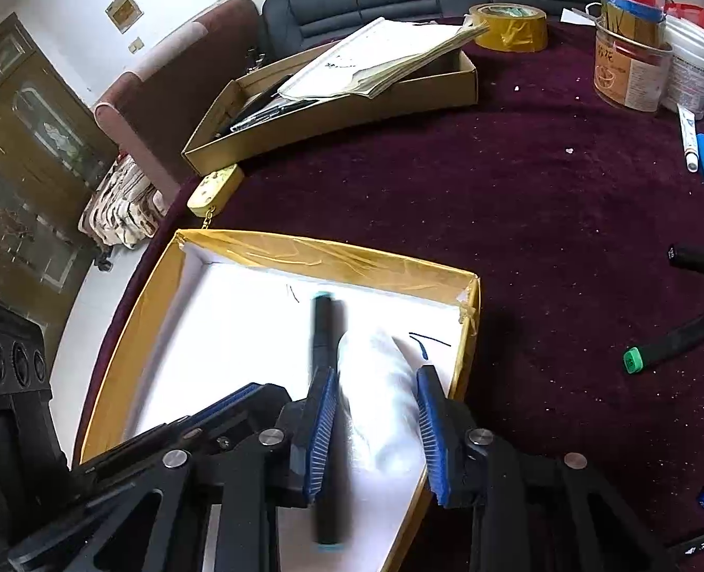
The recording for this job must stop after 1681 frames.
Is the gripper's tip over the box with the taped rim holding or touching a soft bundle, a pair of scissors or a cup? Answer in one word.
Bundle

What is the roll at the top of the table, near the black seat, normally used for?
Sticking or sealing things

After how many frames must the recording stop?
The recording must stop after 1681 frames.

What's the depth of the cardboard box at <338, 113> in this frame?
10.0 in

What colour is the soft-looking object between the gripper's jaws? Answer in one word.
White

At what distance from the camera does the yellow-rimmed tray at <327, 255> appear?
6.9 in

